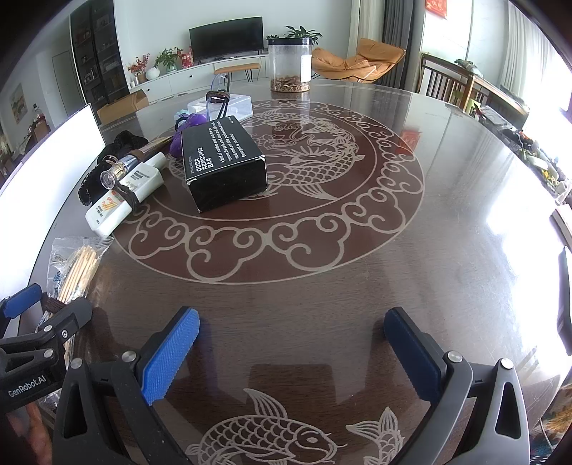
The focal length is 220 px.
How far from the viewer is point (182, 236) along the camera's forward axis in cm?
14.9

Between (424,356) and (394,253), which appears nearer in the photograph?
(424,356)

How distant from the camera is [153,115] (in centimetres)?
34.3

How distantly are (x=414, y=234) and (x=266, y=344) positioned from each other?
0.426 ft

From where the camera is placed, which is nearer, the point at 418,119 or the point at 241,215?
the point at 241,215

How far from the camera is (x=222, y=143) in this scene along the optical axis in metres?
0.160

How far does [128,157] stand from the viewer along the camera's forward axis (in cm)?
17.5

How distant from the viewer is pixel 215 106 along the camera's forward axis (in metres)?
0.225

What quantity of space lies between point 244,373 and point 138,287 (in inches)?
3.65

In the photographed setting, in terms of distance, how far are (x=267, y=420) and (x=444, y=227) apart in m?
0.189

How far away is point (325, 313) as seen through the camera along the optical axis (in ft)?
0.385

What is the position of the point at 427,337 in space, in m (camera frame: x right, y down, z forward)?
(0.060, 0.040, 0.077)

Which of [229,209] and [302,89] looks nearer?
[229,209]

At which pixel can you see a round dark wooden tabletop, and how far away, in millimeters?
(446, 250), 141 millimeters

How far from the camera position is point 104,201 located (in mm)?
155

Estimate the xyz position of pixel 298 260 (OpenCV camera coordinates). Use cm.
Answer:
(0.6, 0.9, 13.8)

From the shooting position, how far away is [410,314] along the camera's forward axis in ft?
0.375
